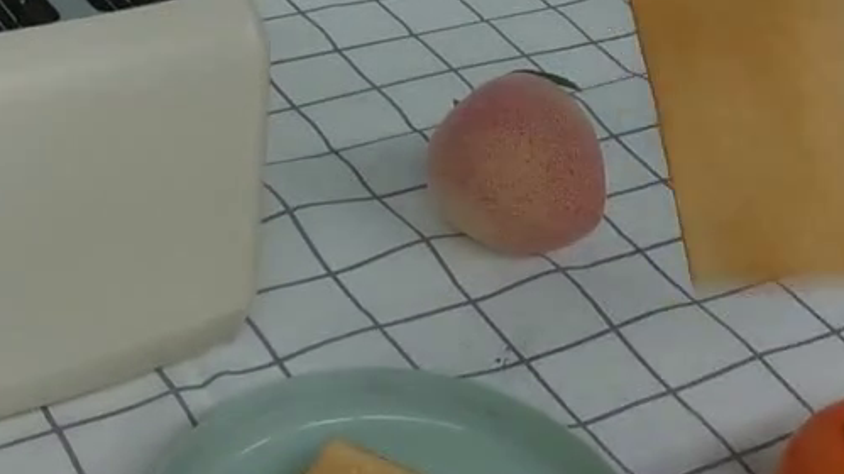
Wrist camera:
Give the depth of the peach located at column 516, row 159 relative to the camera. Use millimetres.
About 640 mm.

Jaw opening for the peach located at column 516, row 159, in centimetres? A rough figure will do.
About 8 cm.

